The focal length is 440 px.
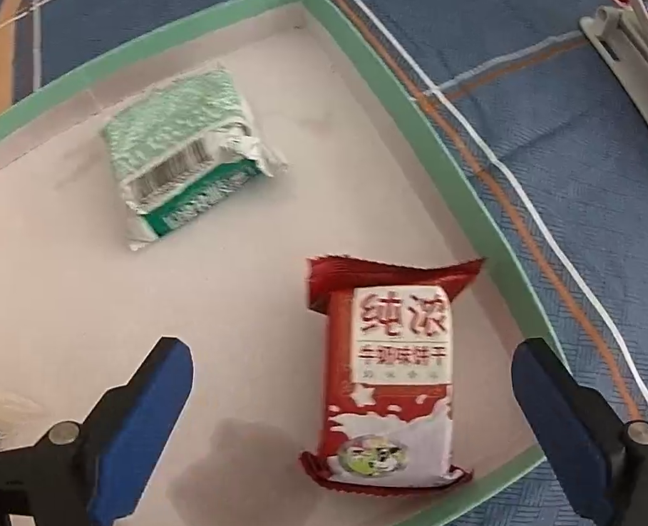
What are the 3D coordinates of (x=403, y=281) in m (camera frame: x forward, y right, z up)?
(0.141, 0.026, -0.006)

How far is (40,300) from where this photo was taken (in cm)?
17.3

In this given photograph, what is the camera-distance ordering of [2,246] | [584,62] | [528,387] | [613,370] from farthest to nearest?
[584,62], [2,246], [613,370], [528,387]

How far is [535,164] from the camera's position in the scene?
184 mm

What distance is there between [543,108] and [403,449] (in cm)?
17.7

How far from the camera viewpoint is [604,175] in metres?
0.18

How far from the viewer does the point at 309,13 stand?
0.663ft

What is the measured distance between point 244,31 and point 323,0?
0.05 m

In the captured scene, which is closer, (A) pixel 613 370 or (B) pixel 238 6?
(A) pixel 613 370

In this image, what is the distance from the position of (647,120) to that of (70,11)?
0.39 m

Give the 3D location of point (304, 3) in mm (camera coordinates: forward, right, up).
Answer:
(201, -12, 136)

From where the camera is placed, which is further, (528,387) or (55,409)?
(55,409)

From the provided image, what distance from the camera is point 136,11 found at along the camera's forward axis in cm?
23.3

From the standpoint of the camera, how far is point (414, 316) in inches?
5.44

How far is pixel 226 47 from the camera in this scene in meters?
0.21

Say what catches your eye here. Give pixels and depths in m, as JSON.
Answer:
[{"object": "red biscuit packet", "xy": [391, 375], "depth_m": 0.132}, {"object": "green packet", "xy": [182, 155], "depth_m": 0.159}, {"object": "tray", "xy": [417, 123], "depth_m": 0.162}]

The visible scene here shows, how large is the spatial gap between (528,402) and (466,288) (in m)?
0.07

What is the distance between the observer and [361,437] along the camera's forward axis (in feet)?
0.41
